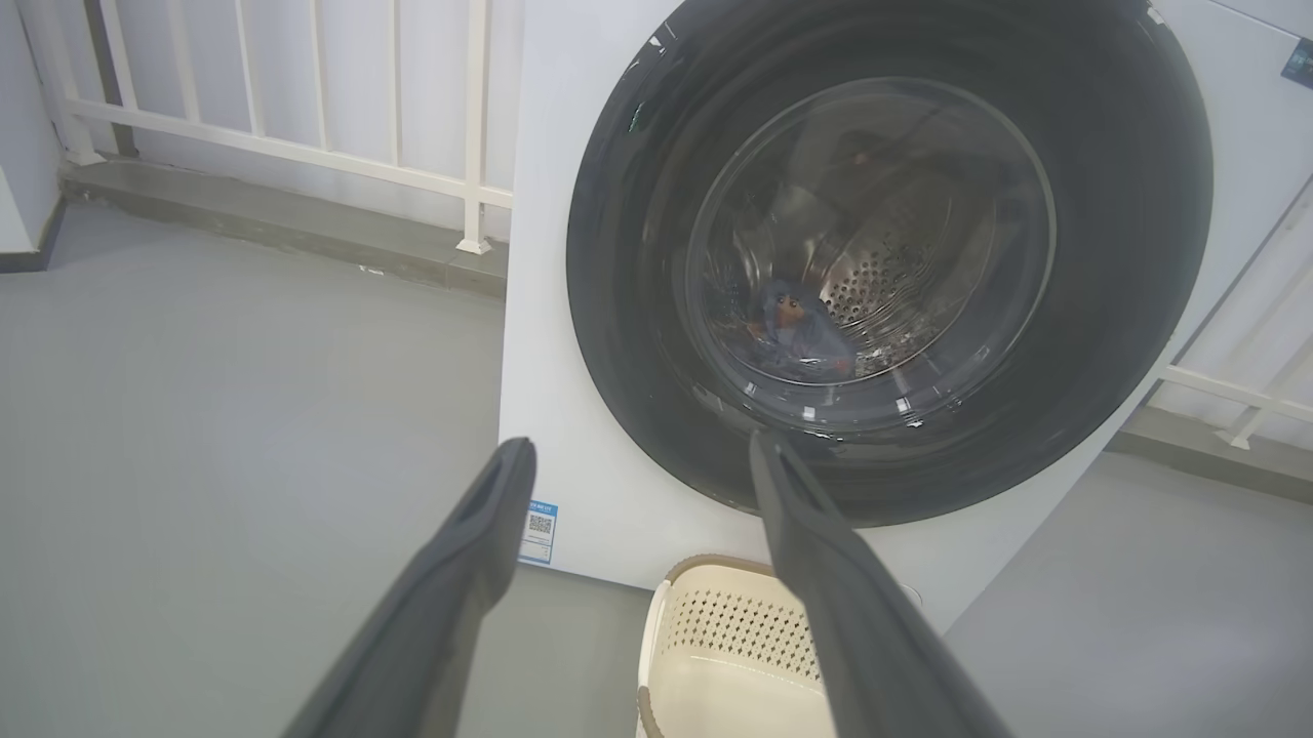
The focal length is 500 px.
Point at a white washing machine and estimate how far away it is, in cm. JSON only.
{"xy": [873, 201], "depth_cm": 41.3}
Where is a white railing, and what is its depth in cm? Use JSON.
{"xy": [422, 177], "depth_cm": 123.8}
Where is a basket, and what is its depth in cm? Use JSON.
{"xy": [726, 659], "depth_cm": 61.3}
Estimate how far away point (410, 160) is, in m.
1.25
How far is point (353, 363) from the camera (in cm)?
95.5
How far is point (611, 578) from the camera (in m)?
0.64
